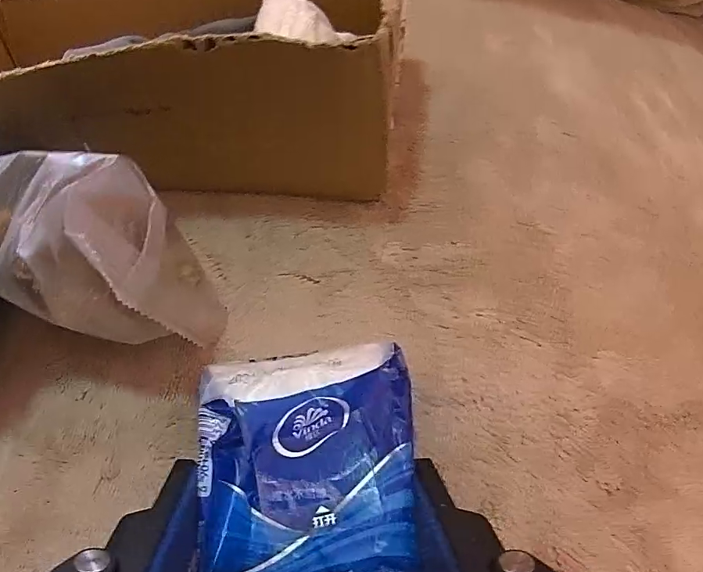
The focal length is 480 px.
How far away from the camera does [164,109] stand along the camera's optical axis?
141 millimetres

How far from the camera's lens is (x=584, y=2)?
1.014 feet

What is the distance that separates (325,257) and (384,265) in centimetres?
1.9

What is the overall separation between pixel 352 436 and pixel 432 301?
0.054 meters

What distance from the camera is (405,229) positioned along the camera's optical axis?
0.163m

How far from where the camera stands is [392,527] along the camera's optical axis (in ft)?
0.316

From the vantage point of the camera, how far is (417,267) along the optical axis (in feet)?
0.505

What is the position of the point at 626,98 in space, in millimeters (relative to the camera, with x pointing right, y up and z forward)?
(149, 104, 216)

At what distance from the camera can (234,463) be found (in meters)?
0.106

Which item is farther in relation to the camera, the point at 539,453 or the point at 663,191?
the point at 663,191

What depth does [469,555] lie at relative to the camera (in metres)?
0.077

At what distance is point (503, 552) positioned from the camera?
7.8 centimetres

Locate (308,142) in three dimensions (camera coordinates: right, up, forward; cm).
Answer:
(-1.3, 4.6, 15.0)

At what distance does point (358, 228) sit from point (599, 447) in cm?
10.4

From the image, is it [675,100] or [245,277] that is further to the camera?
[675,100]

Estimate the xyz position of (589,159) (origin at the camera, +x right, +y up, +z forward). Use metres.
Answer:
(0.101, 0.056, 0.183)

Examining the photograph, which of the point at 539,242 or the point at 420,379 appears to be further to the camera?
the point at 539,242

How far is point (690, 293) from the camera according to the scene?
0.142 metres

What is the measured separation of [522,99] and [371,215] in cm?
10.8

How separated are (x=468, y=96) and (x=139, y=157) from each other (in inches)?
5.78

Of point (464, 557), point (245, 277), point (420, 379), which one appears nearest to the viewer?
point (464, 557)

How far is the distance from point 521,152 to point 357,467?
0.474ft

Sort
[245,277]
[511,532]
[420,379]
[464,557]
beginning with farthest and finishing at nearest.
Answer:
[245,277], [420,379], [511,532], [464,557]
